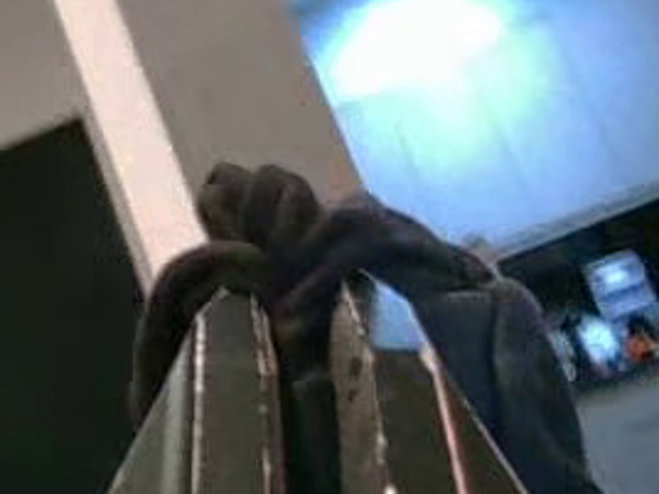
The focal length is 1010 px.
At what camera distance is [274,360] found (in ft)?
0.289

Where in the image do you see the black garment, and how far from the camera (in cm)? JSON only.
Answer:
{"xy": [507, 409], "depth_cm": 10.7}

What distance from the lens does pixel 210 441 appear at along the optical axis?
0.076 m

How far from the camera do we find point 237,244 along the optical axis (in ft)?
0.372

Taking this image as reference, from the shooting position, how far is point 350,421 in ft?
0.276

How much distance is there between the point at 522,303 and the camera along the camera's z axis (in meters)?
0.116

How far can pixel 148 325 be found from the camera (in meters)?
0.113

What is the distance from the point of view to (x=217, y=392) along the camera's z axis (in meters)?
0.081

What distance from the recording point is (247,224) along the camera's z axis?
116 millimetres

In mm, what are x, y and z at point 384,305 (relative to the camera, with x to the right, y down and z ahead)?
(5, 5, 95)
